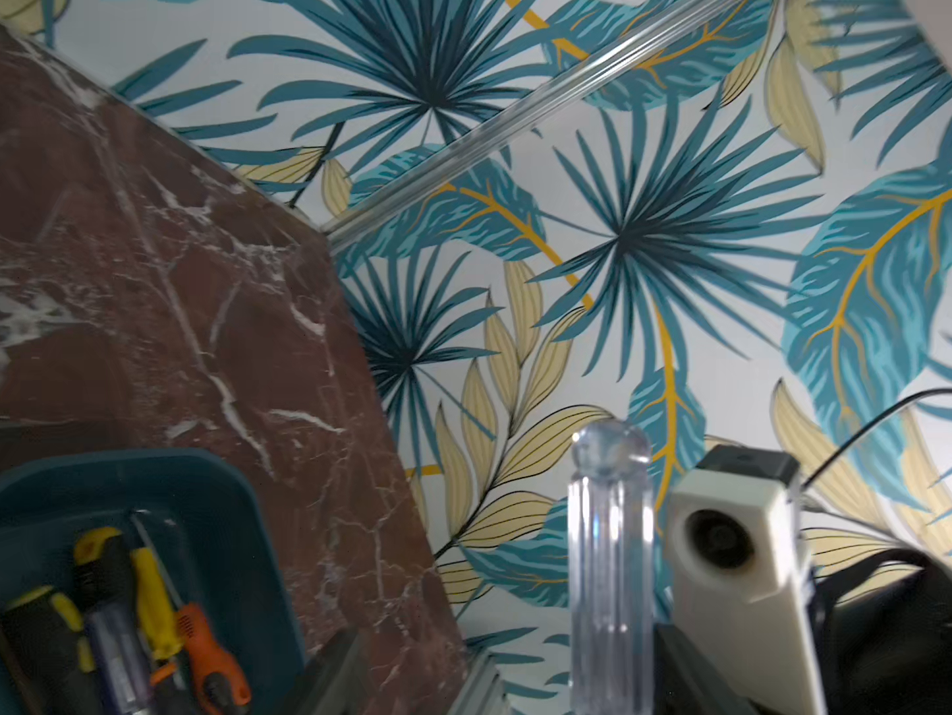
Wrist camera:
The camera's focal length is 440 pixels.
Euclidean distance, fingertips → the teal storage box at column 55, row 498?
30.5 cm

Check whether the screwdriver at column 222, row 688 sits less than 19 cm away from the jaw tips.
no

